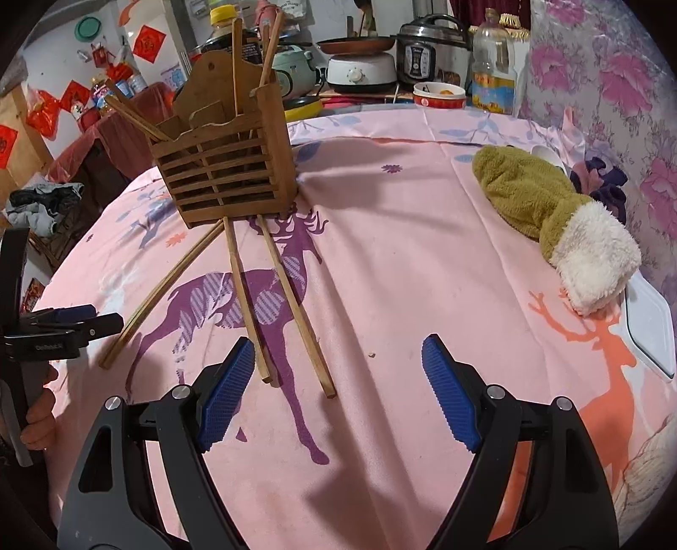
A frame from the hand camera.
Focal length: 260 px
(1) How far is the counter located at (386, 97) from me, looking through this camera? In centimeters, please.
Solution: 66 cm.
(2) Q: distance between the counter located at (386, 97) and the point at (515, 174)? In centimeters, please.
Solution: 65 cm.
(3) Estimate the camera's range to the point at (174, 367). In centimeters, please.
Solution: 16 cm.
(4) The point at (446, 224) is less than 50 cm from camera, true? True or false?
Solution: True.
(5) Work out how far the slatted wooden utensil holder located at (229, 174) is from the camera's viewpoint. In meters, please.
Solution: 0.24 m.
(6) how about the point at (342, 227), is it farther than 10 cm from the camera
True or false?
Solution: True.
